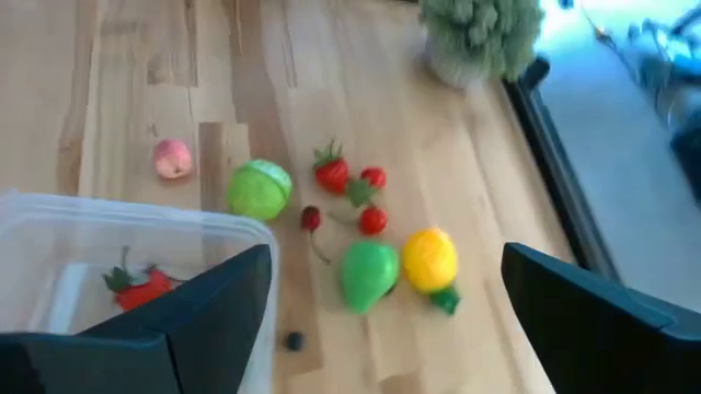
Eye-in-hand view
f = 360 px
**Question:** If the image were displayed upside down on a monitor, which of the watermelon ball at (x=261, y=182) or the yellow toy fruit at (x=429, y=255) would a viewer see further down the screen?
1: the watermelon ball
2: the yellow toy fruit
**Answer:** 1: the watermelon ball

**Question:** If I drag the yellow toy fruit at (x=429, y=255) straight away from the watermelon ball at (x=261, y=182), which way does it move in the image, right or left?
1: left
2: right
**Answer:** 2: right

**Question:** To put a marker next to the yellow toy fruit at (x=429, y=255) on the side nearest the watermelon ball at (x=261, y=182), should it go on the right or left of the yellow toy fruit at (x=429, y=255) in the photo?
1: left
2: right
**Answer:** 1: left

